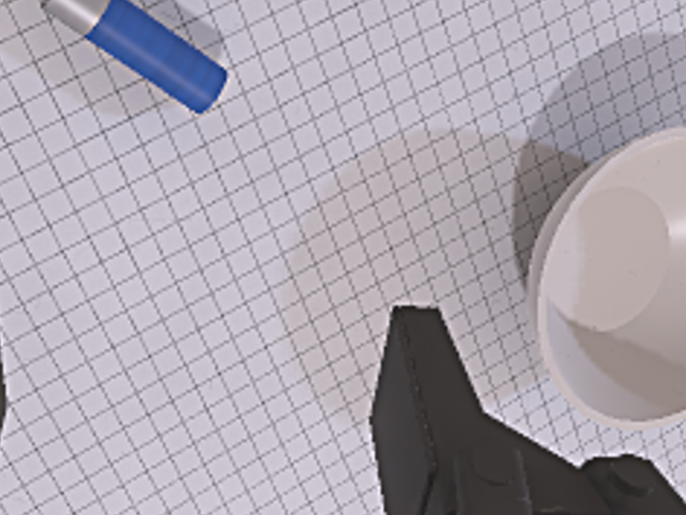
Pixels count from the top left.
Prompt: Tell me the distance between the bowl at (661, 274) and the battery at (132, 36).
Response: 20.6 centimeters

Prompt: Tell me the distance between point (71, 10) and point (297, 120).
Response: 7.5 centimeters

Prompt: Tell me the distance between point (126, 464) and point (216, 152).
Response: 9.6 centimeters

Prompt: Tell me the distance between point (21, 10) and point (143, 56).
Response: 3.4 centimeters

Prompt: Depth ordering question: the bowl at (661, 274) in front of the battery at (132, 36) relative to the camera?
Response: no

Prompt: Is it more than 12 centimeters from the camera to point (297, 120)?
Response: yes

